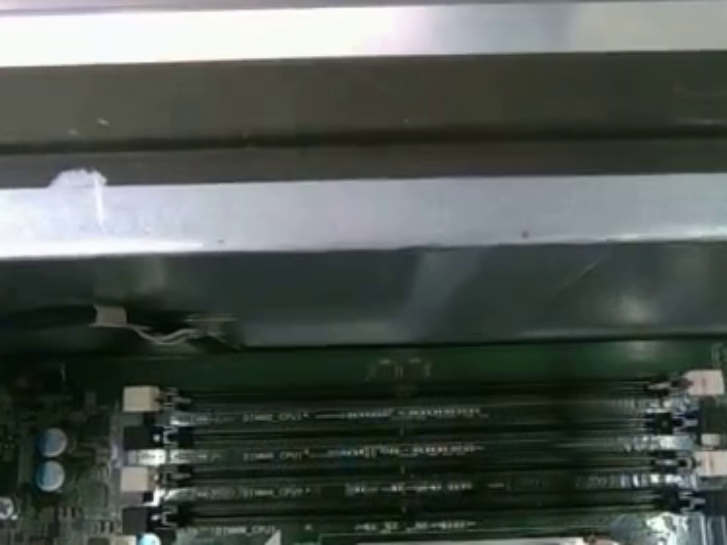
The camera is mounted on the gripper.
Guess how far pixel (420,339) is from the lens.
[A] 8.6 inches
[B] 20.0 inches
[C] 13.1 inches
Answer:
[A] 8.6 inches
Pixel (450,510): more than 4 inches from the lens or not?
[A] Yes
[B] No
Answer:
[A] Yes
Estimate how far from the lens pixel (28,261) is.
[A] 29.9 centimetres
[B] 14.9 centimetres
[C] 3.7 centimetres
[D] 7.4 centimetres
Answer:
[D] 7.4 centimetres
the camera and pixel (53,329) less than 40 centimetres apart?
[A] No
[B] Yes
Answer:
[B] Yes
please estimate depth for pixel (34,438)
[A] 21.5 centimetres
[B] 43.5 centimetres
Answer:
[A] 21.5 centimetres
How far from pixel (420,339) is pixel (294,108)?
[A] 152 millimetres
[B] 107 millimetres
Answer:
[A] 152 millimetres
